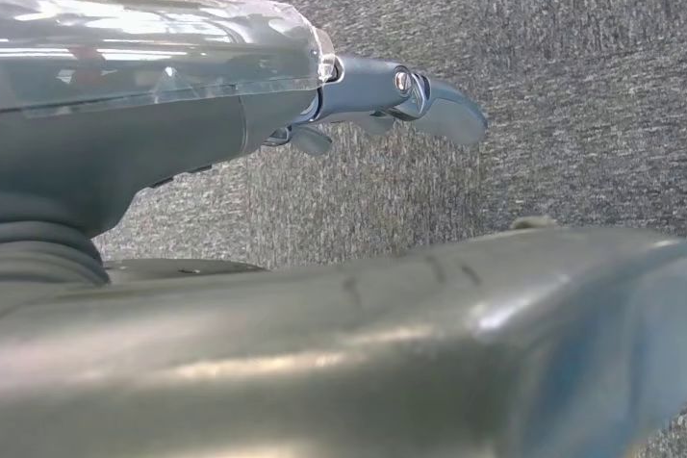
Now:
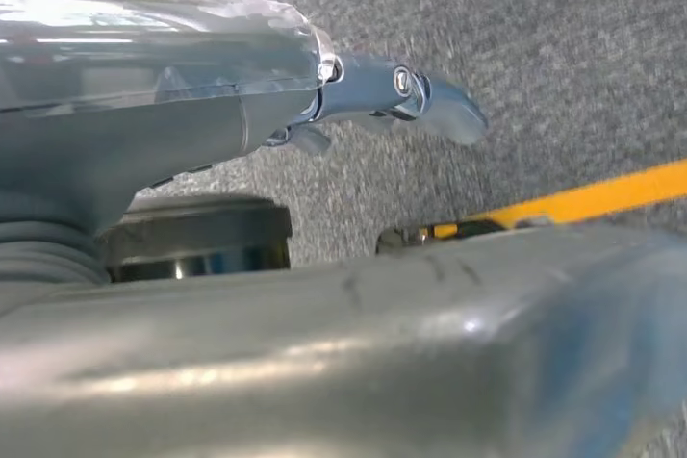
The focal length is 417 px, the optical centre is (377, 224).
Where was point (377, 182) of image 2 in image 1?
[373, 225]
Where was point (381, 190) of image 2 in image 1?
[375, 234]
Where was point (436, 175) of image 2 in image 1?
[432, 231]
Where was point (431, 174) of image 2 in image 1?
[427, 229]
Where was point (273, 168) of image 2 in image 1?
[271, 190]
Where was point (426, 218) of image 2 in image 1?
hidden
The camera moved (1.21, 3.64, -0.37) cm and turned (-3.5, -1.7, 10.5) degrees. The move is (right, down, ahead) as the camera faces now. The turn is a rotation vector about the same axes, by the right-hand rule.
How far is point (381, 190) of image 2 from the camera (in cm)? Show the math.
Same point in image 1: (375, 234)
Lens distortion: small
With the camera's turn undone = (375, 234) rotated by (3.5, 1.7, -10.5) degrees = (387, 208)
Disparity in y = 208 - 190 = 18 px
Pixels from centre = 208 - 224 = -16 px
Depth = (focal length * move down - pixels from centre * move ahead) / disparity = (417 * 3.64 - (-16) * (-0.37)) / 18 = (1517.88 - 5.92) / 18 = 1511.96 / 18 = 84.0 cm
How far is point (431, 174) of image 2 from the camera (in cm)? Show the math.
Same point in image 1: (427, 229)
Lens distortion: small
With the camera's turn undone = (427, 229) rotated by (3.5, 1.7, -10.5) degrees = (437, 193)
Disparity in y = 193 - 174 = 19 px
Pixels from centre = 193 - 224 = -31 px
Depth = (focal length * move down - pixels from centre * move ahead) / disparity = (417 * 3.64 - (-31) * (-0.37)) / 19 = (1517.88 - 11.47) / 19 = 1506.41 / 19 = 79.3 cm
